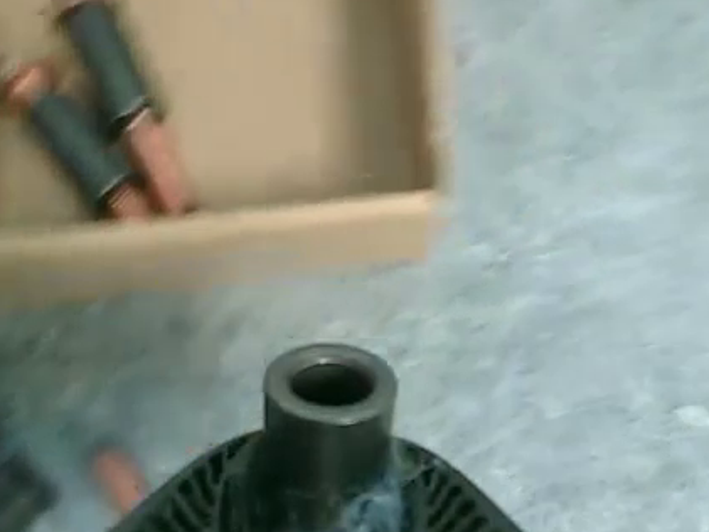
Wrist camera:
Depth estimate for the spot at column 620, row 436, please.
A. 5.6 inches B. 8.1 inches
B. 8.1 inches
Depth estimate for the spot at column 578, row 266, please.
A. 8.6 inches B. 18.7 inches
A. 8.6 inches
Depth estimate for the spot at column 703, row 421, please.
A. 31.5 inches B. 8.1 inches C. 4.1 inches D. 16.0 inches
B. 8.1 inches
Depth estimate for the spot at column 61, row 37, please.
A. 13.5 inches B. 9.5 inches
B. 9.5 inches
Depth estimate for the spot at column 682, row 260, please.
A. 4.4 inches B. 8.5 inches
B. 8.5 inches
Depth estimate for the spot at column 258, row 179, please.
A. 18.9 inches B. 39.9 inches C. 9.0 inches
C. 9.0 inches
